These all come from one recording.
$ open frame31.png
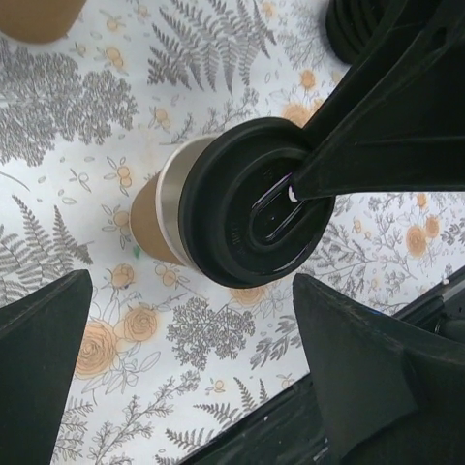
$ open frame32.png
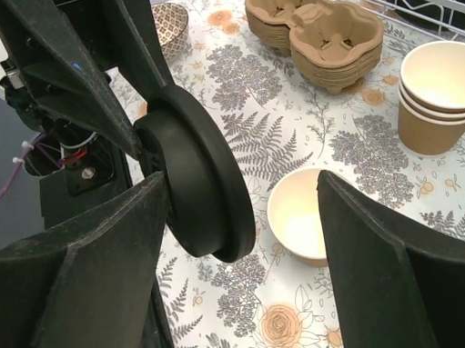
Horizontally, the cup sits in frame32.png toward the right.
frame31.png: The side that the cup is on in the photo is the left.
